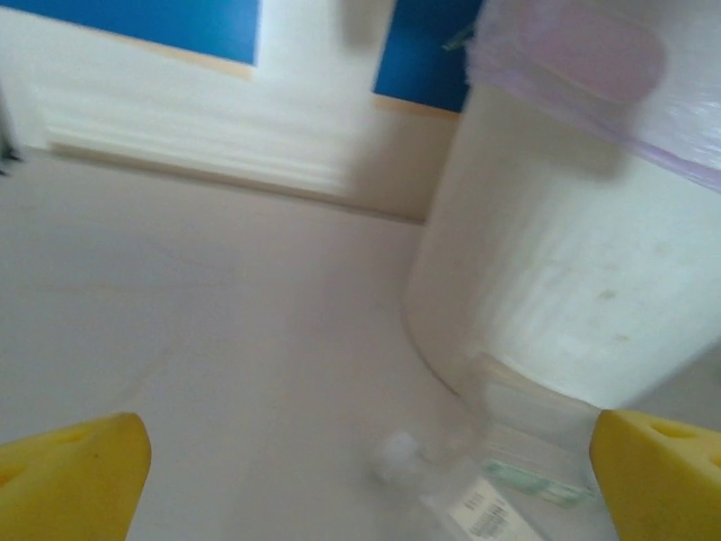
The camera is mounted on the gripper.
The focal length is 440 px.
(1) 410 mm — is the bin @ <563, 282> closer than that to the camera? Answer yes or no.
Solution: Yes.
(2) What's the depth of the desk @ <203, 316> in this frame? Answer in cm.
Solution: 36.0 cm or so.
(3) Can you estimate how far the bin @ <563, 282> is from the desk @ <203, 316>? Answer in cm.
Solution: roughly 26.9 cm
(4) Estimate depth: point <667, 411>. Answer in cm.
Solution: The depth is 40.3 cm.
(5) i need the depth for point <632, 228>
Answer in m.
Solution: Estimated at 0.220 m.
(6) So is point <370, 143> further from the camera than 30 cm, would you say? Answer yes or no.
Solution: Yes.
